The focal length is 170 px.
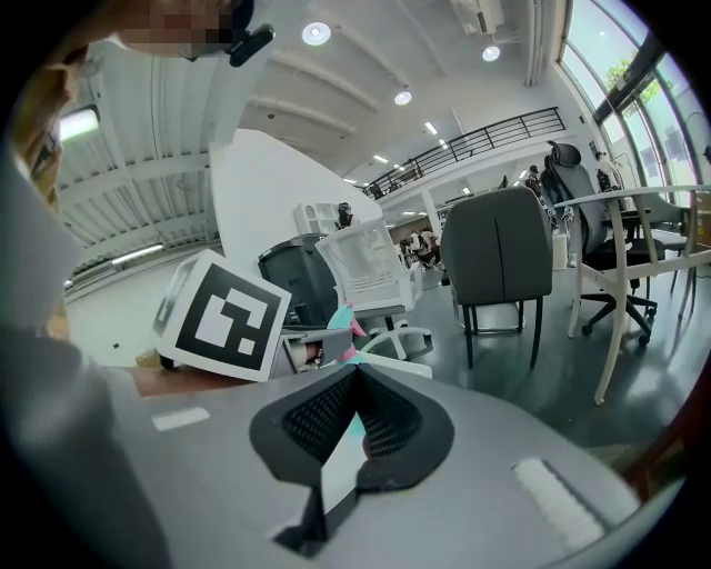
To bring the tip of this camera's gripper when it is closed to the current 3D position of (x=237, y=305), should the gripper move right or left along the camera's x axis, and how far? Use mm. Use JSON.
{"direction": "left", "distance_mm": 68}

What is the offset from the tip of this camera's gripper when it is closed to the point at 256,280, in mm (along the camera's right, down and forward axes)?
(-62, -54, -3)

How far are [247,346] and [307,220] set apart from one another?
2790 millimetres

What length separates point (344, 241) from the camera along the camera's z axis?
898 millimetres

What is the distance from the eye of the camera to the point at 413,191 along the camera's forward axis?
4604mm

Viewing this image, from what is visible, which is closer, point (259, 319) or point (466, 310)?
point (259, 319)

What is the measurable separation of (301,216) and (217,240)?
2.71 metres

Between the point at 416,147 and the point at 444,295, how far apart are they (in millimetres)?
6342

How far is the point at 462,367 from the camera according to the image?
777 millimetres

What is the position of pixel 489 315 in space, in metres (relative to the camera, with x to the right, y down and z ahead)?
(1.070, 0.267, 1.147)

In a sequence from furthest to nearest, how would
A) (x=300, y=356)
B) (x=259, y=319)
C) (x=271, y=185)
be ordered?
1. (x=271, y=185)
2. (x=300, y=356)
3. (x=259, y=319)

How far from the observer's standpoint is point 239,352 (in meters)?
0.08

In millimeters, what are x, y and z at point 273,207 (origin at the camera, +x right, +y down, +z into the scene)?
(-1262, -1130, 2246)

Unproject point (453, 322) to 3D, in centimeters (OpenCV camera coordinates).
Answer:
(79.5, 33.6, 125.9)

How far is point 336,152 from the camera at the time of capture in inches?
218.94

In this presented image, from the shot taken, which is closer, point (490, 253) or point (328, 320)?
point (490, 253)

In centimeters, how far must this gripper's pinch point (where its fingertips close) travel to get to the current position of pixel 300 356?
4.7

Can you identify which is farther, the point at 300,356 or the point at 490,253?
the point at 490,253

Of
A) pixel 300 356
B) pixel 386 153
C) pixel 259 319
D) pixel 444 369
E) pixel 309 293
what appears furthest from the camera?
pixel 386 153

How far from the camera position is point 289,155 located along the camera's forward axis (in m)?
2.60

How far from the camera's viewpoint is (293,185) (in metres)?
2.58

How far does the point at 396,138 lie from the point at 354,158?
1.68 metres

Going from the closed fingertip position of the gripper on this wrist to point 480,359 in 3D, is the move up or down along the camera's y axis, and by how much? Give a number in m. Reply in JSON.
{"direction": "down", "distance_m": 0.384}

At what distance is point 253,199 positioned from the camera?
1744 mm

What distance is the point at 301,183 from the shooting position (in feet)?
8.96

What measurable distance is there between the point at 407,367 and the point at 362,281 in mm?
696

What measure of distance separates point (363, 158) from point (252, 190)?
524.0 centimetres
